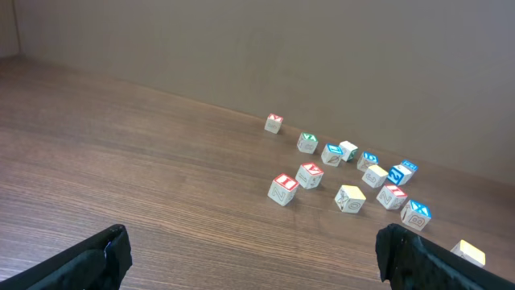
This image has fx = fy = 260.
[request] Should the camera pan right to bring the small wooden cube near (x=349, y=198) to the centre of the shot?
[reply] Yes
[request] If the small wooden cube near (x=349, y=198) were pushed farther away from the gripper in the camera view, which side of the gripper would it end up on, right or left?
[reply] Right
